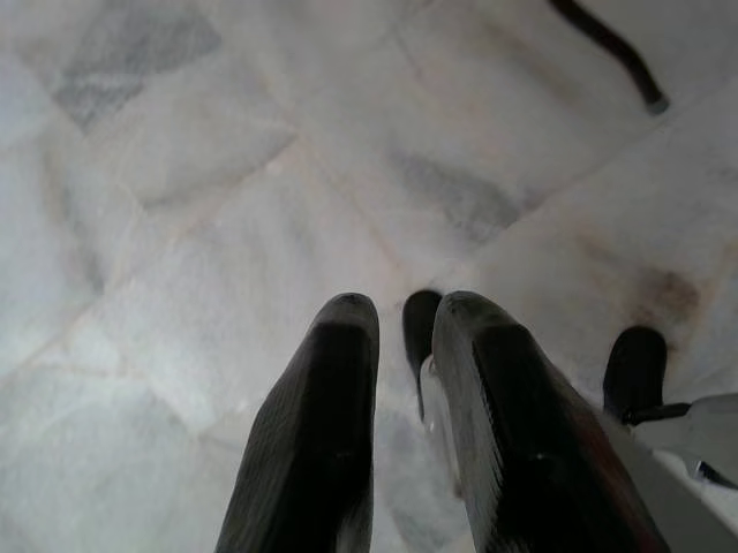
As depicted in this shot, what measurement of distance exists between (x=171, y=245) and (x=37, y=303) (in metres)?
0.222

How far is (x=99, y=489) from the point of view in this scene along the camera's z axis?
0.688 metres

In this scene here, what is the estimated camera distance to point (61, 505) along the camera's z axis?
2.269 ft

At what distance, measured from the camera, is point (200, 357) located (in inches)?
26.82

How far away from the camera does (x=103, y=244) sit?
0.693 metres

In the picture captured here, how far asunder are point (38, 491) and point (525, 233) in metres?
0.808

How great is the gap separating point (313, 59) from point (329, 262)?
300 mm

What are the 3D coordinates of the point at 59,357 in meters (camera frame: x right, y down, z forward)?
(-0.465, 0.123, 0.693)

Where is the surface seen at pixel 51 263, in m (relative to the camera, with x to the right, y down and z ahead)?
(-0.480, -0.018, 0.697)

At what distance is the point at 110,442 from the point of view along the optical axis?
2.253ft

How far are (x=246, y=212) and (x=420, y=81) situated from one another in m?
0.317

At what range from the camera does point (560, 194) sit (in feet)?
2.175

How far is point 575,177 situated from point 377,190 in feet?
0.925

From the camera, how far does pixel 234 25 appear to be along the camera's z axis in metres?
0.696

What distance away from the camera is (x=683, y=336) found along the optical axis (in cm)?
65.3

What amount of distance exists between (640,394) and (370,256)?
403mm

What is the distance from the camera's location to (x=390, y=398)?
0.668m

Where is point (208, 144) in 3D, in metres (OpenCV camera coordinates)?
(-0.242, -0.193, 0.690)
